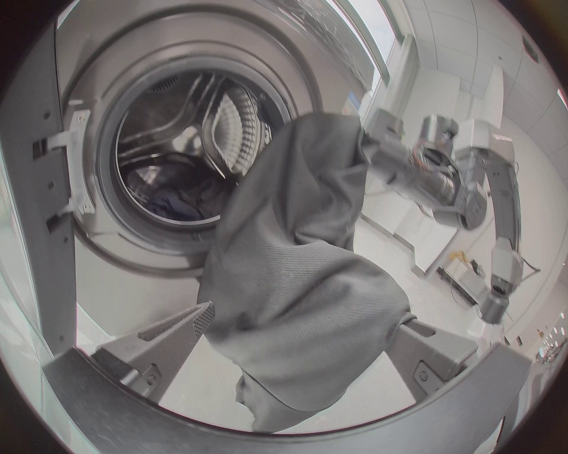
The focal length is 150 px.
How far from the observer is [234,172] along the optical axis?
0.52 metres

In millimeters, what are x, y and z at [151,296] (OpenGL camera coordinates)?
(-280, -149, -245)

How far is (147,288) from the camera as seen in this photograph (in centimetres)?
23.0

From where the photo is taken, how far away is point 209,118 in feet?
1.18

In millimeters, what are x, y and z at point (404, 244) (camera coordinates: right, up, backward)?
(1690, -257, -1825)

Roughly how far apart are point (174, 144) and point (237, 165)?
221mm

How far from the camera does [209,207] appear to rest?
38.1cm

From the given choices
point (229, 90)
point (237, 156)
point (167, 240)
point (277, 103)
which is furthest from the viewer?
point (237, 156)

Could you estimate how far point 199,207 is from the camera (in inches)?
14.50

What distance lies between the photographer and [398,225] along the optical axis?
1.73 meters

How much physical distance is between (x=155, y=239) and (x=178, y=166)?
28.4cm

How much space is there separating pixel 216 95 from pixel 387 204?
2.13 metres

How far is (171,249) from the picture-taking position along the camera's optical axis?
0.772 ft

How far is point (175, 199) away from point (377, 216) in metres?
2.22

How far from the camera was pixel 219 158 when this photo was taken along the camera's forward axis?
451 mm

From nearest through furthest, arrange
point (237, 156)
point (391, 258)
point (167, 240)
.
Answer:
point (167, 240)
point (237, 156)
point (391, 258)

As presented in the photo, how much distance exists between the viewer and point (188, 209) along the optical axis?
0.35m

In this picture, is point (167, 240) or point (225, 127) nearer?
point (167, 240)

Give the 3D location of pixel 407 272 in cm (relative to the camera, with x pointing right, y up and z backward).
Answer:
(117.1, -44.1, -118.3)

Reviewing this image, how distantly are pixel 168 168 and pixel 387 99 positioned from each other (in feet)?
6.69

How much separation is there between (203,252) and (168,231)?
86 millimetres

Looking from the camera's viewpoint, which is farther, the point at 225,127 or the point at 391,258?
the point at 391,258

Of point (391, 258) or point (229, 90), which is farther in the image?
point (391, 258)
